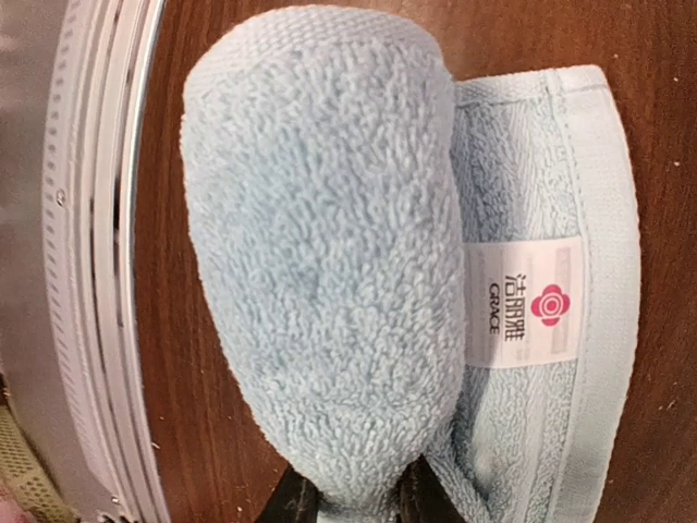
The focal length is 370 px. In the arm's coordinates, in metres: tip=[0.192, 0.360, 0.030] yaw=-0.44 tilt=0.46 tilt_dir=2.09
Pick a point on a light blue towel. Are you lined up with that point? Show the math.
Light blue towel: pixel (325, 117)
Where the gripper would land: (359, 457)
Gap right in the image ≈ 0.002 m
Gap up in the image ≈ 0.084 m
Image right, in the arm's axes = (cos(yaw), sin(yaw)) = (cos(-0.44), sin(-0.44)) = (0.905, -0.426)
Image up, in the arm's axes = (-sin(yaw), cos(yaw)) = (0.426, 0.905)
Move = gap right × image right + gap up × image up = 0.002 × (0.905, -0.426) + 0.084 × (0.426, 0.905) = (0.038, 0.075) m
Goal = tip + move = (0.192, 0.360) + (0.038, 0.075) = (0.230, 0.435) m
Length of the move = √(0.038² + 0.075²) = 0.084 m
Lined up (within 0.02 m)? 0.084 ≥ 0.02, so no
